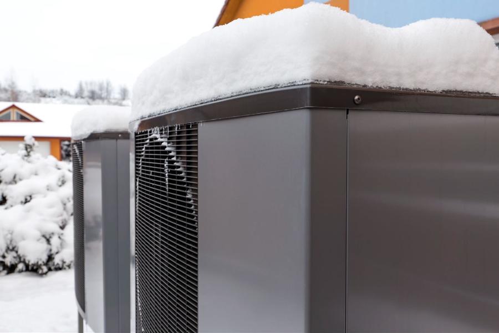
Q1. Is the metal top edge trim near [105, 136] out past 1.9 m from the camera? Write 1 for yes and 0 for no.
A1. 1

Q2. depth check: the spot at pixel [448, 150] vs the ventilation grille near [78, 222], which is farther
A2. The ventilation grille near [78, 222] is further away.

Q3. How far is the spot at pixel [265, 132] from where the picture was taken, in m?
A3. Close to 1.98 m.

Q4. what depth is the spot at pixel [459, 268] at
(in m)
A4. Roughly 2.09 m.

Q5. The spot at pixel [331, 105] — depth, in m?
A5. That's 1.91 m.

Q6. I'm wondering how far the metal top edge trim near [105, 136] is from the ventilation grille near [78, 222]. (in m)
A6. 0.80 m or so.

